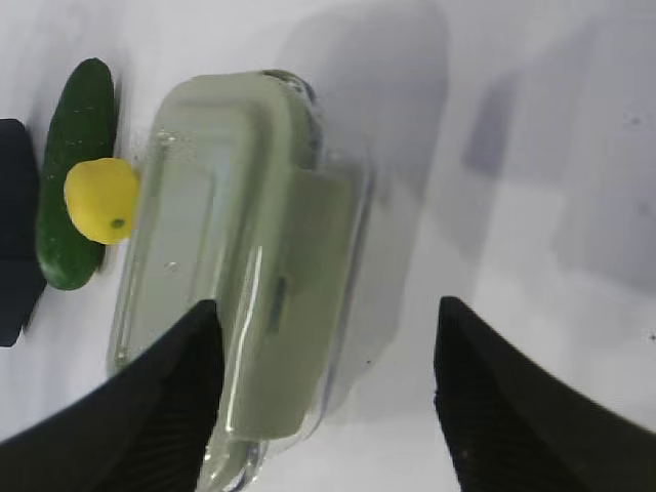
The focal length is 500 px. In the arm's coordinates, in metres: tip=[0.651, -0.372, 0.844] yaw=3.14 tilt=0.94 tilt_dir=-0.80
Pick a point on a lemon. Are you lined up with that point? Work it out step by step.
Lemon: pixel (98, 200)
Spot straight below the gripper: (449, 330)
Error right in the image ≈ -0.217 m
Error up in the image ≈ 0.079 m
Image right, in the arm's axes = (cos(yaw), sin(yaw)) = (cos(3.14), sin(3.14)) = (-1.000, 0.002)
Image up, in the arm's axes = (-sin(yaw), cos(yaw)) = (-0.002, -1.000)
Move = error right × image right + error up × image up = -0.217 × (-1.000, 0.002) + 0.079 × (-0.002, -1.000) = (0.217, -0.079) m
Goal = tip + move = (0.651, -0.372) + (0.217, -0.079) = (0.868, -0.451) m
Distance to move = √(0.217² + (-0.079)²) = 0.231 m
Lined up (within 0.02 m)? 0.231 ≥ 0.02, so no
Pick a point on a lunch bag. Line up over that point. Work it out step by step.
Lunch bag: pixel (15, 231)
Spot straight below the gripper: (449, 330)
Error right in the image ≈ -0.404 m
Error up in the image ≈ 0.086 m
Image right, in the arm's axes = (cos(yaw), sin(yaw)) = (cos(3.14), sin(3.14)) = (-1.000, 0.002)
Image up, in the arm's axes = (-sin(yaw), cos(yaw)) = (-0.002, -1.000)
Move = error right × image right + error up × image up = -0.404 × (-1.000, 0.002) + 0.086 × (-0.002, -1.000) = (0.404, -0.087) m
Goal = tip + move = (0.651, -0.372) + (0.404, -0.087) = (1.055, -0.459) m
Distance to move = √(0.404² + (-0.087)²) = 0.413 m
Lined up to begin with (within 0.02 m)? 0.413 ≥ 0.02, so no
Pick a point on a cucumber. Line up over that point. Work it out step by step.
Cucumber: pixel (84, 118)
Spot straight below the gripper: (449, 330)
Error right in the image ≈ -0.277 m
Error up in the image ≈ 0.152 m
Image right, in the arm's axes = (cos(yaw), sin(yaw)) = (cos(3.14), sin(3.14)) = (-1.000, 0.002)
Image up, in the arm's axes = (-sin(yaw), cos(yaw)) = (-0.002, -1.000)
Move = error right × image right + error up × image up = -0.277 × (-1.000, 0.002) + 0.152 × (-0.002, -1.000) = (0.277, -0.153) m
Goal = tip + move = (0.651, -0.372) + (0.277, -0.153) = (0.928, -0.525) m
Distance to move = √(0.277² + (-0.153)²) = 0.316 m
Lined up to begin with (within 0.02 m)? 0.316 ≥ 0.02, so no
